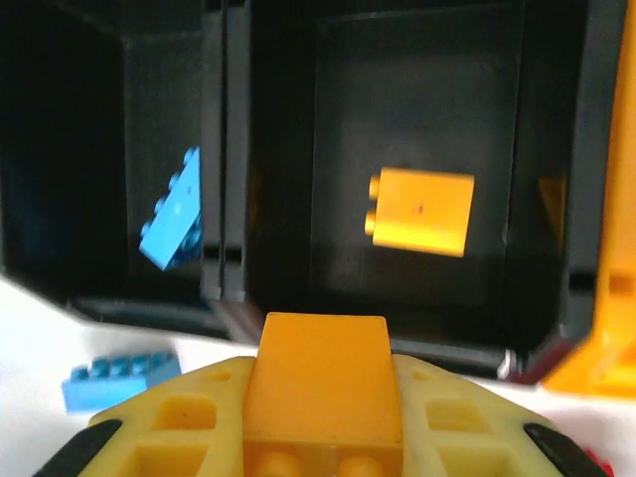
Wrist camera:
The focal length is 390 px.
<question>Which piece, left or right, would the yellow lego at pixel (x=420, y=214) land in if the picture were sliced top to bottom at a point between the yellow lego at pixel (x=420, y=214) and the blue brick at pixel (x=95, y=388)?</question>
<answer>right</answer>
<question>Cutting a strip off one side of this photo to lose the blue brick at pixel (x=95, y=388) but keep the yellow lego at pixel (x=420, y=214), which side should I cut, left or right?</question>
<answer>left</answer>
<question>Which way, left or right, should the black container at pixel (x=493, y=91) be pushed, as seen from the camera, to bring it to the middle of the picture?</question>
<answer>left</answer>
